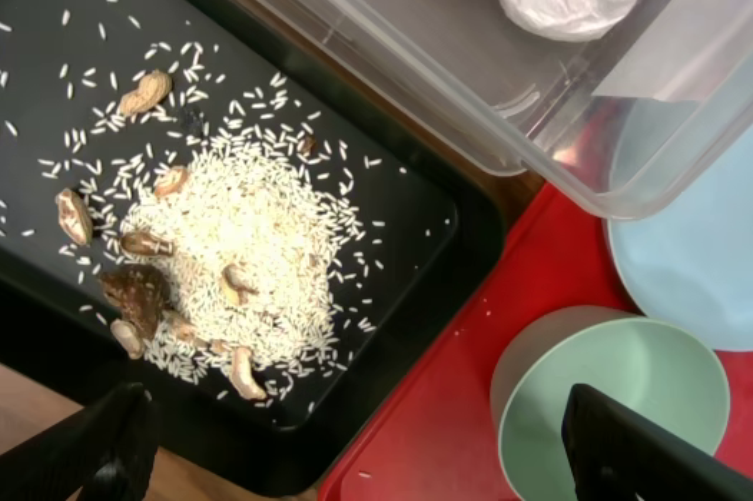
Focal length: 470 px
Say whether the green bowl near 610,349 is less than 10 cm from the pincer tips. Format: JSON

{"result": false}

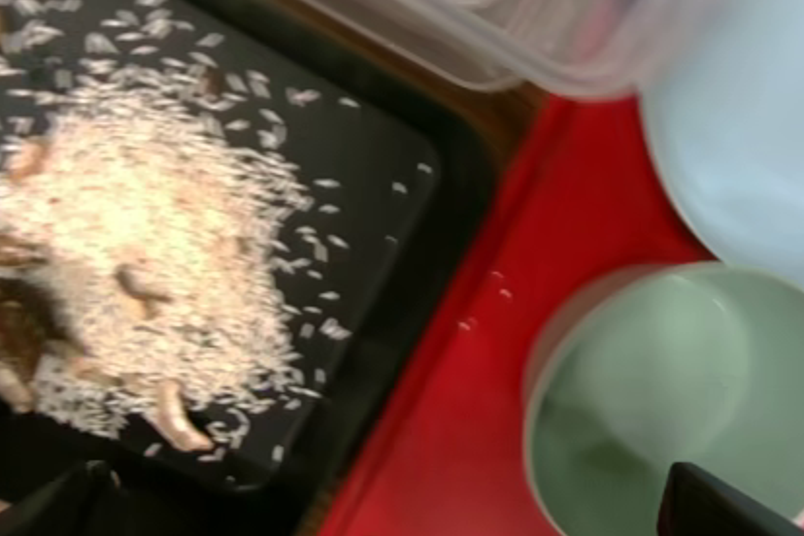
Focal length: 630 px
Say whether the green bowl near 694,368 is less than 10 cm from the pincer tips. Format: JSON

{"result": false}

